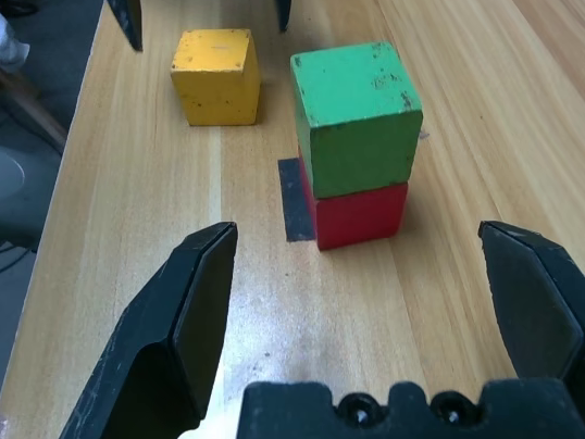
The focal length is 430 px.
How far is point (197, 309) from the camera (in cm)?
9.4
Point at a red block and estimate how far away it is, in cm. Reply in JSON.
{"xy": [366, 215], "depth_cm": 18.9}
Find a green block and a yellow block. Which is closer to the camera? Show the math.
Green block: at (359, 116), depth ≈ 14.4 cm
Yellow block: at (214, 73), depth ≈ 22.5 cm
Comparison: 14.4 < 22.5
Closer: green block
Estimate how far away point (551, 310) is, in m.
0.086
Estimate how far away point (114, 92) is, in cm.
27.1
